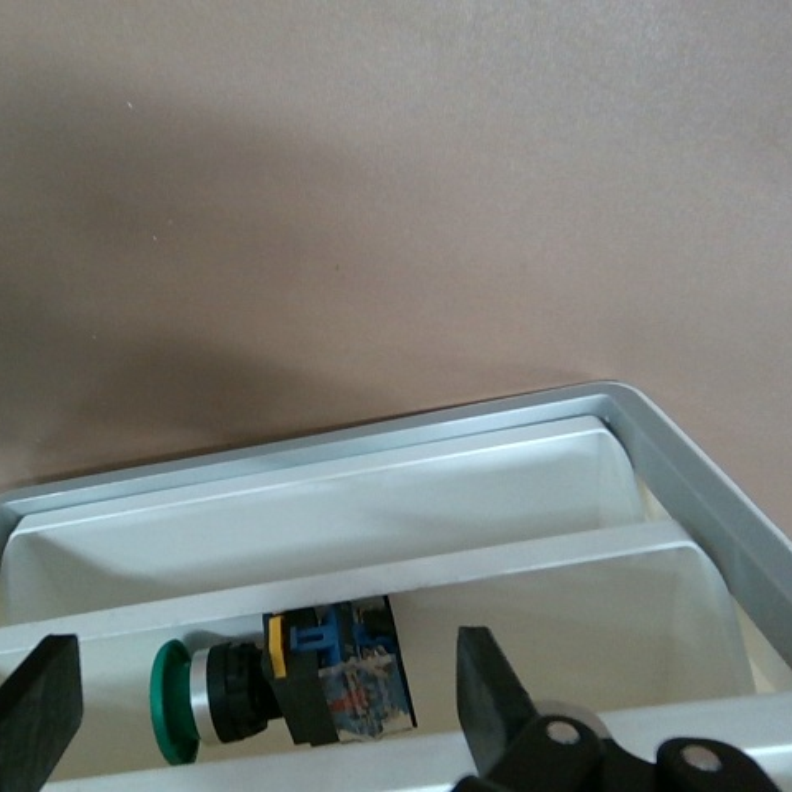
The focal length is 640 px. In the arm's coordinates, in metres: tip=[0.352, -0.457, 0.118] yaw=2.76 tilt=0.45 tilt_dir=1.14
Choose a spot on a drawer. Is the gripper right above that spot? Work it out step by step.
Drawer: pixel (325, 479)
Going straight down, the gripper lands at: (294, 405)
Error right in the picture ≈ 0.014 m
Error up in the picture ≈ -0.020 m
Picture right, in the arm's axes = (cos(yaw), sin(yaw)) = (cos(2.76), sin(2.76)) = (-0.928, 0.372)
Picture up, in the arm's axes = (-sin(yaw), cos(yaw)) = (-0.372, -0.928)
Move = error right × picture right + error up × picture up = 0.014 × (-0.928, 0.372) + (-0.020) × (-0.372, -0.928) = (-0.006, 0.024) m
Target = tip + move = (0.352, -0.457) + (-0.006, 0.024) = (0.346, -0.433) m
Distance to move = √((-0.006)² + 0.024²) = 0.025 m
Lined up (within 0.02 m)? 0.025 ≥ 0.02, so no
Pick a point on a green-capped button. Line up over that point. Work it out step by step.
Green-capped button: pixel (276, 687)
Going straight down, the gripper lands at: (294, 405)
Error right in the picture ≈ 0.000 m
Error up in the picture ≈ -0.024 m
Picture right, in the arm's axes = (cos(yaw), sin(yaw)) = (cos(2.76), sin(2.76)) = (-0.928, 0.372)
Picture up, in the arm's axes = (-sin(yaw), cos(yaw)) = (-0.372, -0.928)
Move = error right × picture right + error up × picture up = 0.000 × (-0.928, 0.372) + (-0.024) × (-0.372, -0.928) = (0.009, 0.022) m
Target = tip + move = (0.352, -0.457) + (0.009, 0.022) = (0.361, -0.435) m
Distance to move = √(0.009² + 0.022²) = 0.024 m
Lined up to begin with (within 0.02 m)? 0.024 ≥ 0.02, so no
